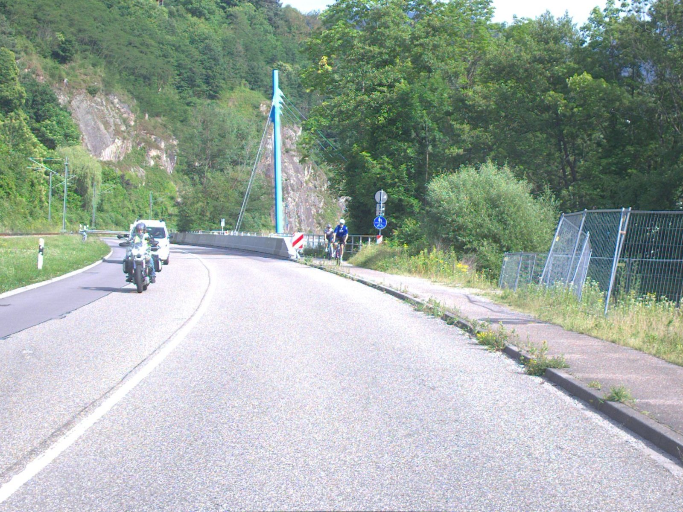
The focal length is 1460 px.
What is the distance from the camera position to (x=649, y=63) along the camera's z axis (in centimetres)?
6625

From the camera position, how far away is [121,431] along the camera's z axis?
36.2 ft

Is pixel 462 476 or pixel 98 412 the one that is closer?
pixel 462 476

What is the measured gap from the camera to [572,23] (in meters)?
68.5

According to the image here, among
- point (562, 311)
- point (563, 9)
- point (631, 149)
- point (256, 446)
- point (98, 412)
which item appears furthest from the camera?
point (563, 9)

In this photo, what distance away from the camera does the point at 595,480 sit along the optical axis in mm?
8957

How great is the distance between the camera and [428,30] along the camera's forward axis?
239 feet

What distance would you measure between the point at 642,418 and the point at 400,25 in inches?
2580

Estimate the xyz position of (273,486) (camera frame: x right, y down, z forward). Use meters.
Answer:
(-0.40, 1.36, 8.67)

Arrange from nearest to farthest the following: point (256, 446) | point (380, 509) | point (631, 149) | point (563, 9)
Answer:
point (380, 509)
point (256, 446)
point (631, 149)
point (563, 9)

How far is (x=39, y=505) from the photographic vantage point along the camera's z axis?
8.06m

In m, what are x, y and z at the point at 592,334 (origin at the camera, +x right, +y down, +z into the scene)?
(3.47, 1.08, 20.24)

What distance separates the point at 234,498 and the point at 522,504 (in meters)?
1.62

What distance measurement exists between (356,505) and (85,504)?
4.94 ft

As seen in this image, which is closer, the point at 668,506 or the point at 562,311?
the point at 668,506

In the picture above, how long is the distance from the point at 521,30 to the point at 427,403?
67.0 metres

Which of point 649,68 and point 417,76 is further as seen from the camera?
point 417,76

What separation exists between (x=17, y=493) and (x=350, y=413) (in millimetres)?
4172

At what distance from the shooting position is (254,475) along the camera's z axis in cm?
912

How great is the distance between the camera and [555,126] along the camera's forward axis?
65776 mm

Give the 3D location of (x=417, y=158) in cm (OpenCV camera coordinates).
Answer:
(371, -468, 7112)

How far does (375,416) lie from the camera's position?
12007 mm

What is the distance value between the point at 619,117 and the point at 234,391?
5790 cm
